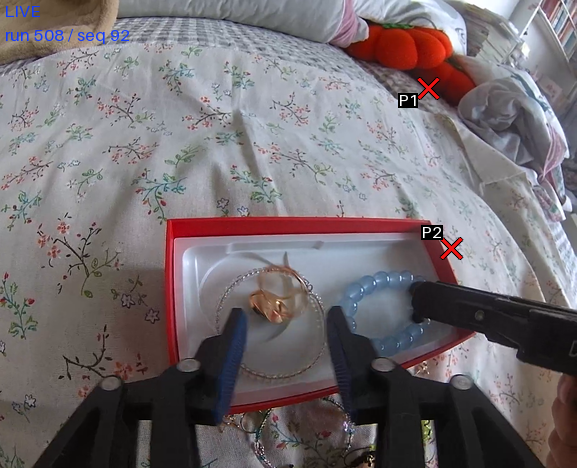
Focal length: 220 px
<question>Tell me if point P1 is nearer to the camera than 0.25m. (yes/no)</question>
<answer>no</answer>
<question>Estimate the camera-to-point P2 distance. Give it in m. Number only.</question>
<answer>0.268</answer>
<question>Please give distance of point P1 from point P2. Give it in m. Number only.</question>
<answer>0.615</answer>
